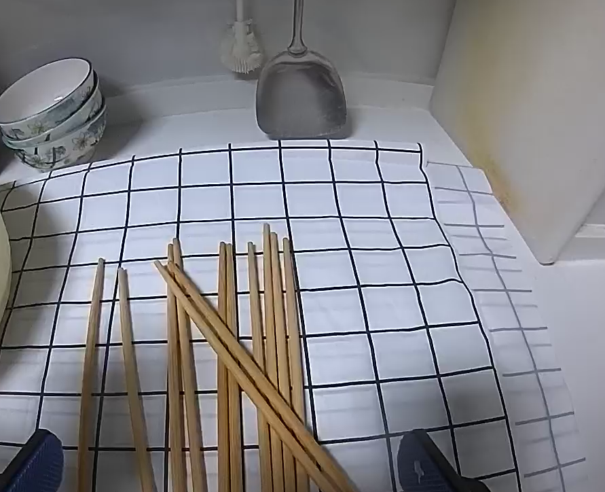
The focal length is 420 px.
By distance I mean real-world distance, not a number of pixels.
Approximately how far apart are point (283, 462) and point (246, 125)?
373 millimetres

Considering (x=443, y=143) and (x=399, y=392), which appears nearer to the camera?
(x=399, y=392)

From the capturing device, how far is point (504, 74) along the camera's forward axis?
383 mm

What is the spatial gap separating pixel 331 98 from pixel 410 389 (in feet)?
0.975

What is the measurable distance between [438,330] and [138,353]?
0.223 metres

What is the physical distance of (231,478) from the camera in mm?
219

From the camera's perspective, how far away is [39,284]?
301 millimetres

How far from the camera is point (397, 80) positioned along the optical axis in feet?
1.703

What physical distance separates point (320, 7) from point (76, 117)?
292mm

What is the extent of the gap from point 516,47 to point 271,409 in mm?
410

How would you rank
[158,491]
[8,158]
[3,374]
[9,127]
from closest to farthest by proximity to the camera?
[158,491]
[3,374]
[9,127]
[8,158]

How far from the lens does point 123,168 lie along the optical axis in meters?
0.378

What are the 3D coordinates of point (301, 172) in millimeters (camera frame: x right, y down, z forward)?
(0, -71, 397)

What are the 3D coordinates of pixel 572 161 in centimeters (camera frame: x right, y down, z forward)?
(24.6, -8.8, 31.7)

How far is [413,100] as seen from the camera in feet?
1.763

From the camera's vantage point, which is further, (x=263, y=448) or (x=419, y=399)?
(x=419, y=399)

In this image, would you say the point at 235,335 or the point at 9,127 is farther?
the point at 9,127

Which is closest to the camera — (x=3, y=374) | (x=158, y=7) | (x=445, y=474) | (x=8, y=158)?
(x=445, y=474)

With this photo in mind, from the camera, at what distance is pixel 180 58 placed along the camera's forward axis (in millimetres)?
446

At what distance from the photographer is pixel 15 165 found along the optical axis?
0.417 meters

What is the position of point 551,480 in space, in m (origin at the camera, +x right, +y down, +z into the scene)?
(0.193, 0.154, 0.232)

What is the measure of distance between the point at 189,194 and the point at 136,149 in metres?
0.120

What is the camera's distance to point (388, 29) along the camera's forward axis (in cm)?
46.4
